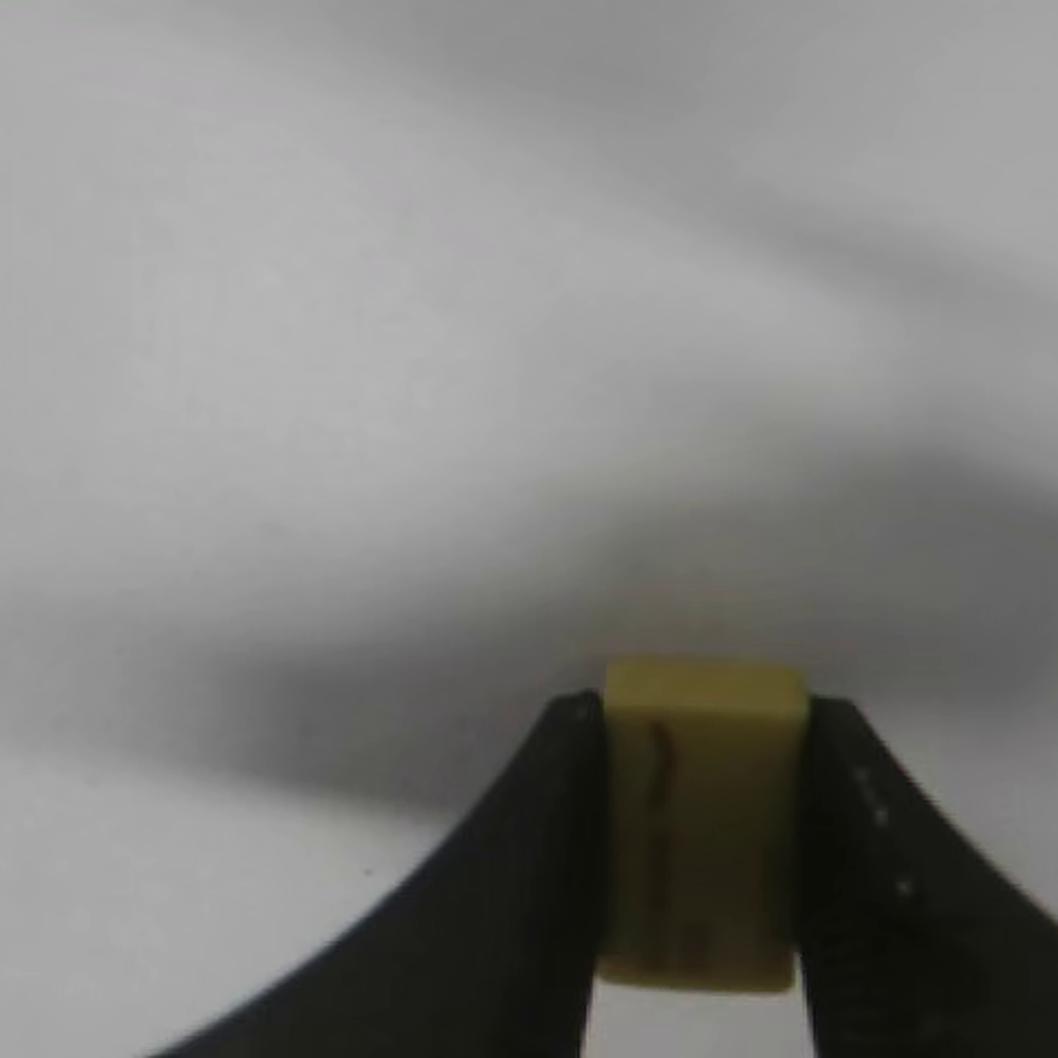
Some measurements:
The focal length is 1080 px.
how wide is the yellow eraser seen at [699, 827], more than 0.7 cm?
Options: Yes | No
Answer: Yes
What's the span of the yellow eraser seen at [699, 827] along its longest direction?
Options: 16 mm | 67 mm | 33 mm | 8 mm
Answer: 33 mm
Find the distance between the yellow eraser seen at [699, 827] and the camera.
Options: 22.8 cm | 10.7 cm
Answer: 10.7 cm
